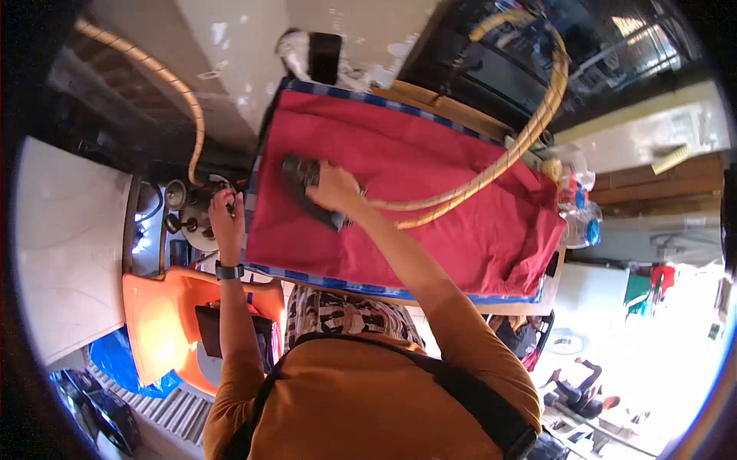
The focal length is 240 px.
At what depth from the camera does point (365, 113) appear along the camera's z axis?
1.878 ft

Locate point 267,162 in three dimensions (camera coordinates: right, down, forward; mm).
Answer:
(-263, -143, 507)

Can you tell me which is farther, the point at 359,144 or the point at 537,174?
the point at 537,174

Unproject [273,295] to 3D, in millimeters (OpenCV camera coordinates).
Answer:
(-392, 271, 789)

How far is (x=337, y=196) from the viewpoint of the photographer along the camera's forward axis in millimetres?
404

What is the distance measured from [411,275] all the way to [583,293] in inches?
82.47

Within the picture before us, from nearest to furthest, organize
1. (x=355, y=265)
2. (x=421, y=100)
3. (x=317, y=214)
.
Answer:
(x=317, y=214) < (x=355, y=265) < (x=421, y=100)

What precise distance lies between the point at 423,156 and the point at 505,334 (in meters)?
0.787

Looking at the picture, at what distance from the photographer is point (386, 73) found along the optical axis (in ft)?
1.794

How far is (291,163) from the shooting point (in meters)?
0.407

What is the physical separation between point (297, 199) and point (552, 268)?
3.049ft

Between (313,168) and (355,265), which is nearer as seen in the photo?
(313,168)

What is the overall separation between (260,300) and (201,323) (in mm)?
258

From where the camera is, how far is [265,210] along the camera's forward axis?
501mm

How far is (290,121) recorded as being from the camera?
51.2 centimetres

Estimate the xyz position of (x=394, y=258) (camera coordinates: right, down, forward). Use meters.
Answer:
(0.027, 0.061, 0.393)

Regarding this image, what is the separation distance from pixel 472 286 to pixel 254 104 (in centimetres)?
73.8

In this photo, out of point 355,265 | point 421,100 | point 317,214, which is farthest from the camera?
point 421,100

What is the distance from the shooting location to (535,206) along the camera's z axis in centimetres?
63.1

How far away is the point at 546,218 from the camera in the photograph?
0.636 m

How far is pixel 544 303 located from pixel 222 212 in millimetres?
1110

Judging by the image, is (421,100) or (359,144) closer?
(359,144)

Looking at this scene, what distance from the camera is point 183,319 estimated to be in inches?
24.78
